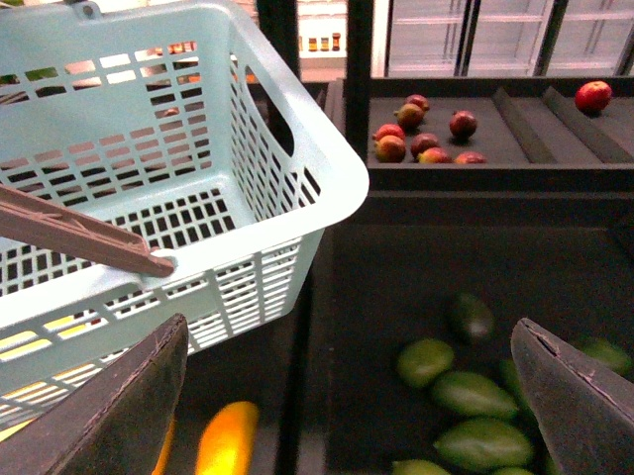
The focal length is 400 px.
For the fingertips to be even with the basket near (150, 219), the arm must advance 316 millimetres.
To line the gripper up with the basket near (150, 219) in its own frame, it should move 196 millimetres to the left and 128 millimetres down.
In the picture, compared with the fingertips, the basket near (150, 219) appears higher.
